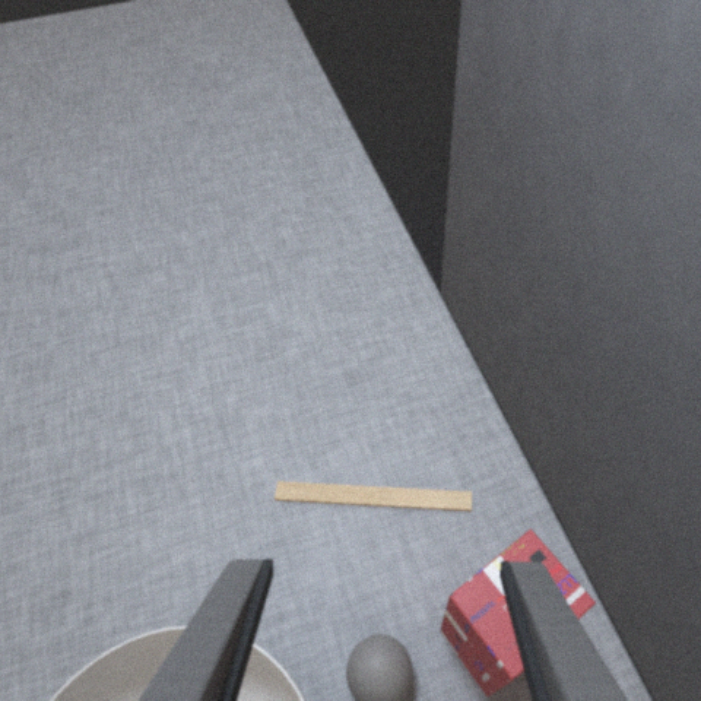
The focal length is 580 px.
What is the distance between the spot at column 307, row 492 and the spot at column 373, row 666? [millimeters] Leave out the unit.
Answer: 124
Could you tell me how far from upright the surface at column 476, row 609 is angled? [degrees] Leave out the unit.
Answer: 90
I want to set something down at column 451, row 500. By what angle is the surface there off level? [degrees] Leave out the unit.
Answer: 1
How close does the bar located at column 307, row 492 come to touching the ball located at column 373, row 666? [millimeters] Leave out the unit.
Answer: 83
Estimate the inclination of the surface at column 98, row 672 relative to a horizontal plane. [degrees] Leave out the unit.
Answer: 86
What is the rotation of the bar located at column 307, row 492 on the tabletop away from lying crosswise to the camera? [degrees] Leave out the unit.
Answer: 6
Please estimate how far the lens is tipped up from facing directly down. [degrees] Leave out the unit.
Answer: 35
